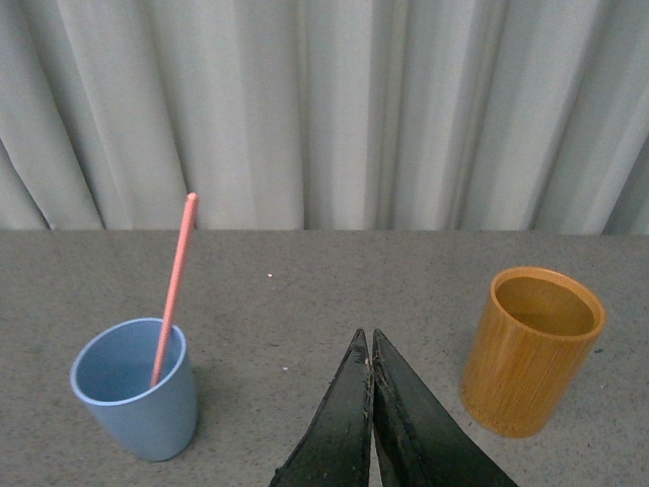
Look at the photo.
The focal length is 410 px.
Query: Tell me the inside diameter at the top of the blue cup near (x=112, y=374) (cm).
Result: 7 centimetres.
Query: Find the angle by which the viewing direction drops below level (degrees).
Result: 35 degrees.
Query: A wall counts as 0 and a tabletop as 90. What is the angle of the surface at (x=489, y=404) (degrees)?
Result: 1 degree.
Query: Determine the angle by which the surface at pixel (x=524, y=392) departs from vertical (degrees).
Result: 1 degree.
